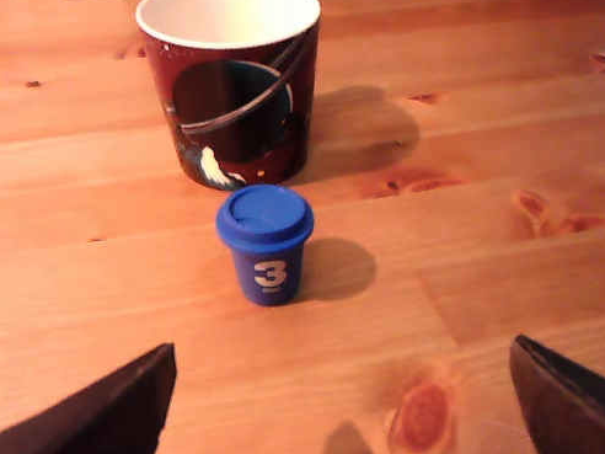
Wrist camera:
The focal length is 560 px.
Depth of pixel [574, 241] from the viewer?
25.6 centimetres
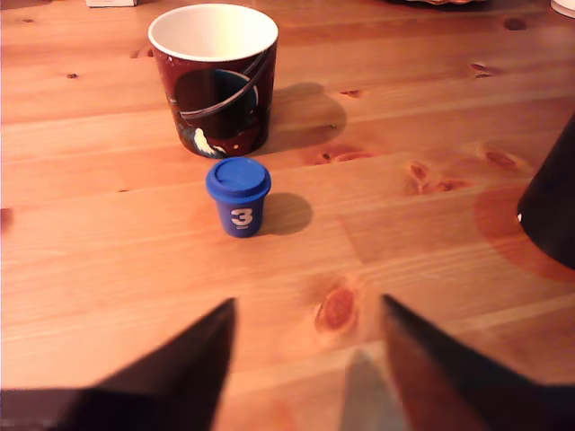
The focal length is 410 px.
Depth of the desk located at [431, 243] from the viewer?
25.4 centimetres
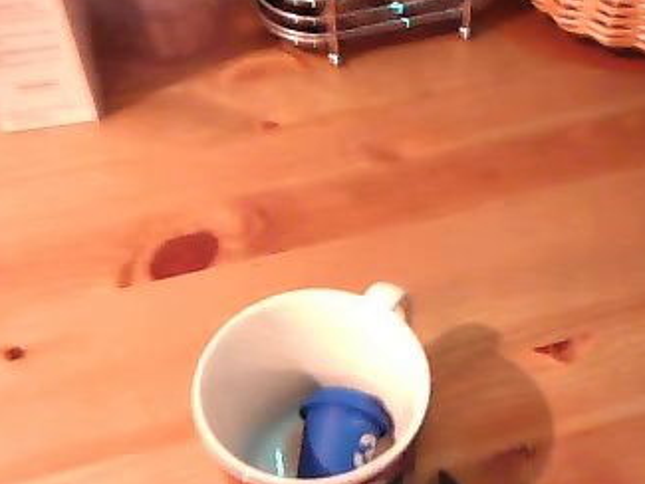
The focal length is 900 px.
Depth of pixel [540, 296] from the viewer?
43.1 centimetres
